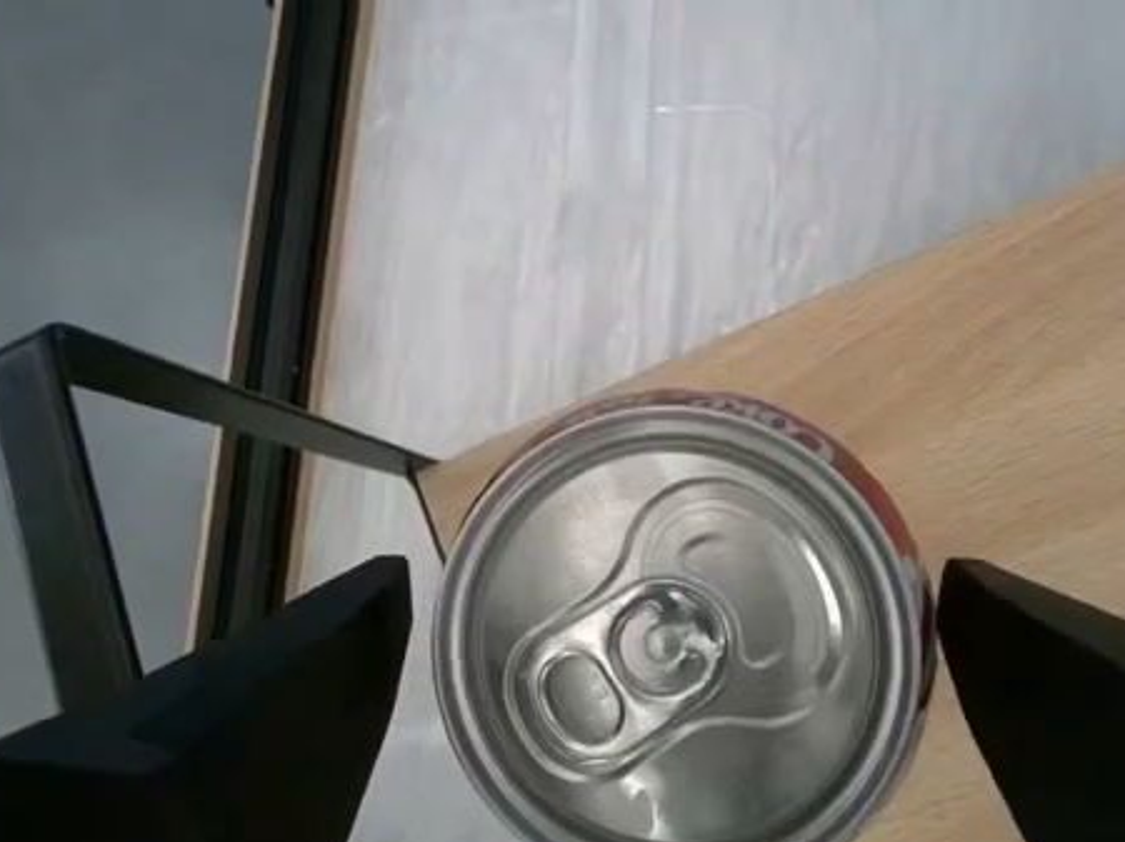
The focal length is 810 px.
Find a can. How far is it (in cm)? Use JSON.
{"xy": [683, 645], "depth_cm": 8.8}
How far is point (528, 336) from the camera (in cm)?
27.2
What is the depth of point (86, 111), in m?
1.39
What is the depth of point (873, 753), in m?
0.08
